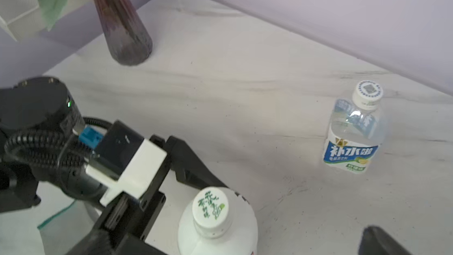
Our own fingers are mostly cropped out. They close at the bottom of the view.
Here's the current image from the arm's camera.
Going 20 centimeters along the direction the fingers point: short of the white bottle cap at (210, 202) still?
No
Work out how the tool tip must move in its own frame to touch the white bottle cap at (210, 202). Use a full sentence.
The gripper should go 1.8 centimeters left, 8.1 centimeters down and 9.1 centimeters forward.
